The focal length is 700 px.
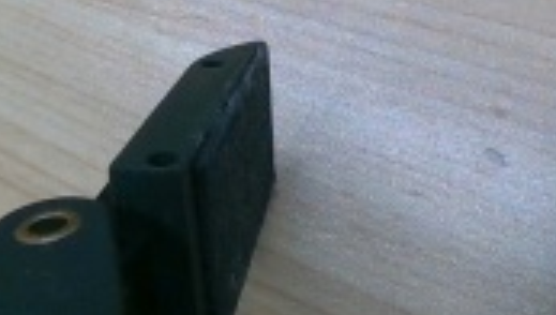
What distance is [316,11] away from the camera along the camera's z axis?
12.0 centimetres

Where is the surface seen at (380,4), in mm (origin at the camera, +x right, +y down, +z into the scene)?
(18, -26, 118)

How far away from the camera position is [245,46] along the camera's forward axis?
8.8 cm

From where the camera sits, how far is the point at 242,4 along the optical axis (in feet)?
0.402

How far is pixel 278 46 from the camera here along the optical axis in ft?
0.387

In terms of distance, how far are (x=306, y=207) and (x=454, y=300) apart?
0.025m

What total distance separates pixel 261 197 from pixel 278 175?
0.85 inches

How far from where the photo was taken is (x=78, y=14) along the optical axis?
0.127 metres

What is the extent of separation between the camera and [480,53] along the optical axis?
0.112 metres

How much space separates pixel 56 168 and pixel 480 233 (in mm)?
66

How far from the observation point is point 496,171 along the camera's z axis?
10.4 cm

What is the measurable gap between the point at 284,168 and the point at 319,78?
16 millimetres

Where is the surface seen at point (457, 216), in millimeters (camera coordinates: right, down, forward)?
(27, 9, 102)

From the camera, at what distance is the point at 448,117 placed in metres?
0.109

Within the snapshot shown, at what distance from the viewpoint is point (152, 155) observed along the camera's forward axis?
0.212 ft

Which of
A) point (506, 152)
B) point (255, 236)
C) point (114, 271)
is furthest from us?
point (506, 152)

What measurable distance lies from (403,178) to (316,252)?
0.017 meters

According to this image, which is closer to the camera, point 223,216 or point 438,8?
point 223,216

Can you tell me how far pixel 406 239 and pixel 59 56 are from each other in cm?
6.6

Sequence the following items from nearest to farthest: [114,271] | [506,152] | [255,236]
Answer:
1. [114,271]
2. [255,236]
3. [506,152]

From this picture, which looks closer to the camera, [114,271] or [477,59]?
[114,271]

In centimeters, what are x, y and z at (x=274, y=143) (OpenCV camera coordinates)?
(0.0, -0.2, 11.1)

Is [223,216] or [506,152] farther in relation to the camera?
[506,152]
